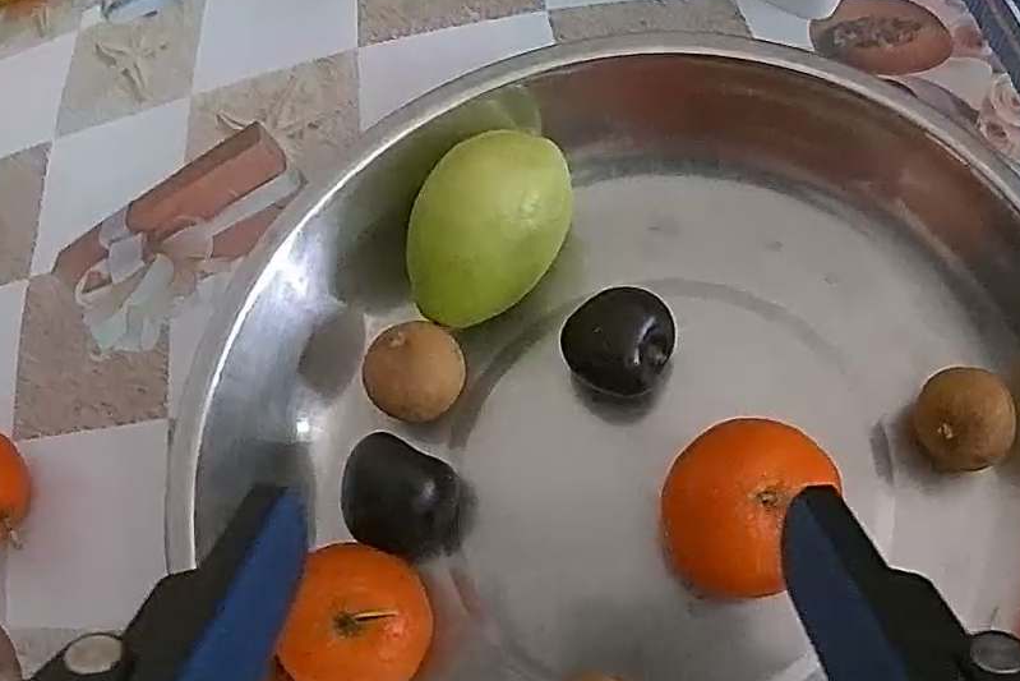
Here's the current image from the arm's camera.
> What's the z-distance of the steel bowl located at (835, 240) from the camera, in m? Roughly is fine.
About 0.21 metres
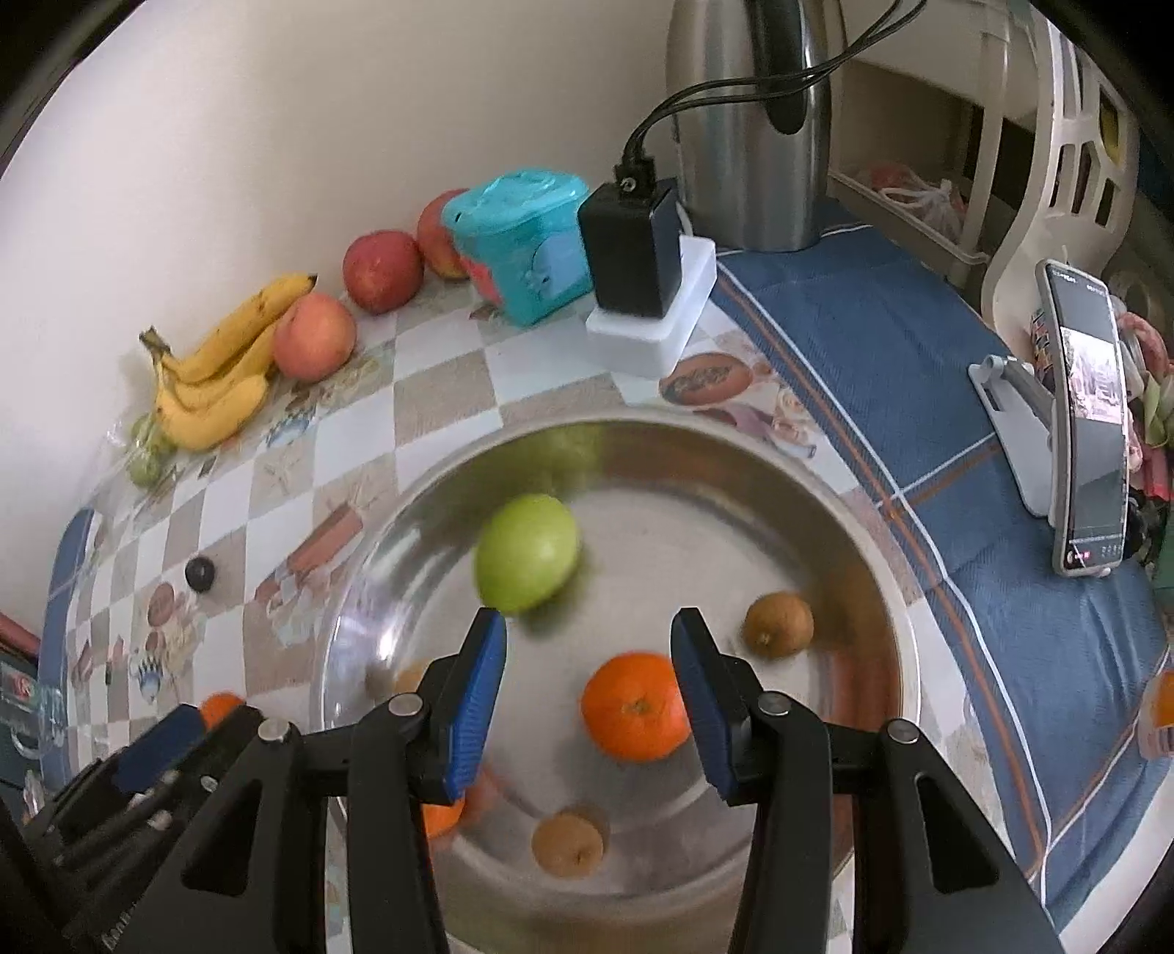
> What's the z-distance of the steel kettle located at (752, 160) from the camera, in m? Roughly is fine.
About 0.24 metres
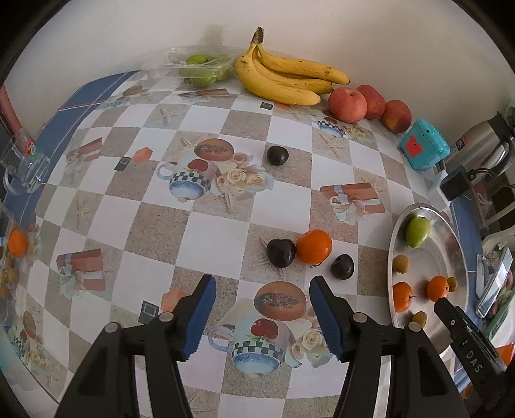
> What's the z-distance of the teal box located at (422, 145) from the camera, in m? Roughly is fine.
About 0.25 metres
